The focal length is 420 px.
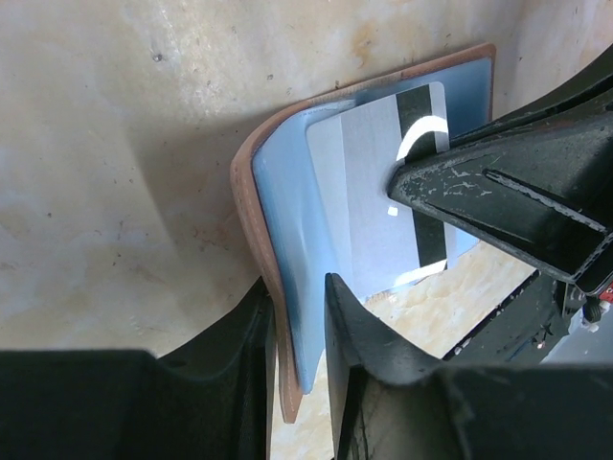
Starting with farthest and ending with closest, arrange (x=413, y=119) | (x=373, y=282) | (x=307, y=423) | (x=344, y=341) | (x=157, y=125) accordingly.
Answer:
1. (x=307, y=423)
2. (x=373, y=282)
3. (x=413, y=119)
4. (x=157, y=125)
5. (x=344, y=341)

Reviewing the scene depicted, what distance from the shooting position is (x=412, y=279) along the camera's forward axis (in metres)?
0.19

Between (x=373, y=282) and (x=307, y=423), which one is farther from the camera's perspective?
(x=307, y=423)

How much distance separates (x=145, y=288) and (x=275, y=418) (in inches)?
3.94

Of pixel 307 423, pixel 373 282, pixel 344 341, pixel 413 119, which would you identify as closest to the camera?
pixel 344 341

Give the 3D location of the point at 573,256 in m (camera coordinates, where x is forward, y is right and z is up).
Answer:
(0.159, 0.103, -0.010)

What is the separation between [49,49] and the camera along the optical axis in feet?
0.32

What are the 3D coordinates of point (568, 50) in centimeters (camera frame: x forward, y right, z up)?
(23.8, 15.1, 10.3)

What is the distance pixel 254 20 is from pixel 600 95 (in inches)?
4.80

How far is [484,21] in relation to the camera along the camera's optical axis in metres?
0.19

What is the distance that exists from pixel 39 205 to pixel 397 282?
144 mm

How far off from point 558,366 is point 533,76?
0.24m

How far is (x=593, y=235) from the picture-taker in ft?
0.51

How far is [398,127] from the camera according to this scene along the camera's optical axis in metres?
0.16

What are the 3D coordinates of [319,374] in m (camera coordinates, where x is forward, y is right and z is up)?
(0.202, 0.006, -0.071)

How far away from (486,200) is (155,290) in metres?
0.13

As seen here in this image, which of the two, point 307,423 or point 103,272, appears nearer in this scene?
point 103,272

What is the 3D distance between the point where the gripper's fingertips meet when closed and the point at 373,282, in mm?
48

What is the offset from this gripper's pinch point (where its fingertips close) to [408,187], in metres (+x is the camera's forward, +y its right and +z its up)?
(0.012, 0.042, 0.036)

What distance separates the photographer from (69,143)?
106 mm

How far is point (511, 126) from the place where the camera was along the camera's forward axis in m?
0.16

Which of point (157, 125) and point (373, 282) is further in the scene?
point (373, 282)

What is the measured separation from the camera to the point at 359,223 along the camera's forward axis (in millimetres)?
170

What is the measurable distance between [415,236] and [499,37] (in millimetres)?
105

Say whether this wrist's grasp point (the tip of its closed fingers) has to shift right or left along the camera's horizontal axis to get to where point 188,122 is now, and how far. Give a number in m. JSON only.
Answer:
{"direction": "left", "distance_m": 0.033}

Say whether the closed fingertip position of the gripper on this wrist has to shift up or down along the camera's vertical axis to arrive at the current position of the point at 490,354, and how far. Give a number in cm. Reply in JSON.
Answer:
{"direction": "down", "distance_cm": 7.5}

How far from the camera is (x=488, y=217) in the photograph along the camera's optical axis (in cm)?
16.5
